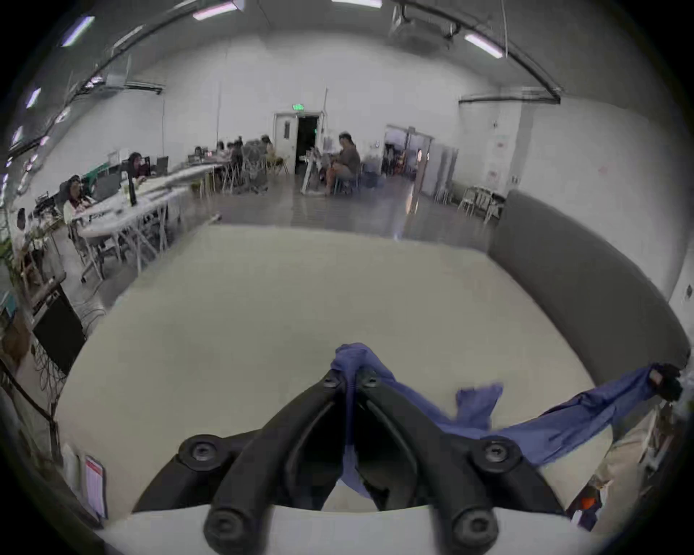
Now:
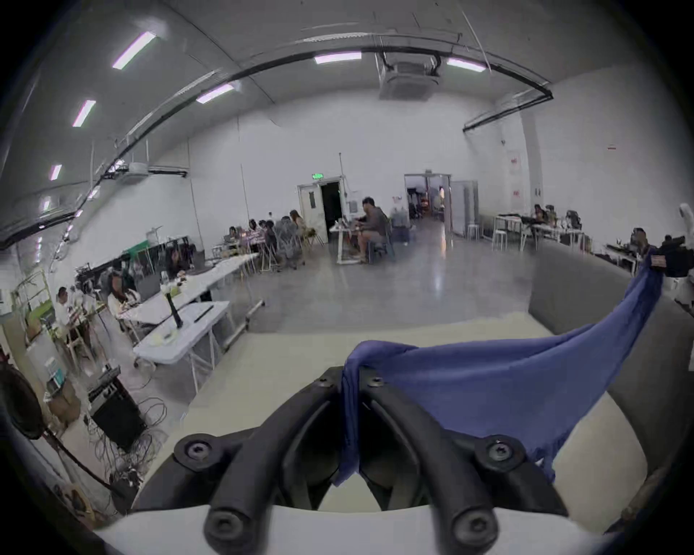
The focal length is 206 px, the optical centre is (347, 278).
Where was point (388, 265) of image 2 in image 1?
[351, 203]
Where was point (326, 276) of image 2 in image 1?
[286, 204]
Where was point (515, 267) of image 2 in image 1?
[475, 235]
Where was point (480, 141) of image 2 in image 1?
[473, 117]
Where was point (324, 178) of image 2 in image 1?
[304, 110]
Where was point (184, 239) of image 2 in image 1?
[147, 159]
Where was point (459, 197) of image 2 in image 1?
[436, 160]
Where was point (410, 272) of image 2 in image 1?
[373, 213]
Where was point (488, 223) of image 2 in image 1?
[457, 193]
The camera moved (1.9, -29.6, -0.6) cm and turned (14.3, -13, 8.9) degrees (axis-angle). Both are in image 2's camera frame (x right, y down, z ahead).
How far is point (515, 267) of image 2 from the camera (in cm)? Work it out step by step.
Match in image 1: (475, 235)
Lens distortion: too large to triangulate
Depth: about 317.9 cm
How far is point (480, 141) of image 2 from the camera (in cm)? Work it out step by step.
Match in image 1: (473, 117)
Lens distortion: too large to triangulate
Depth: about 531.7 cm
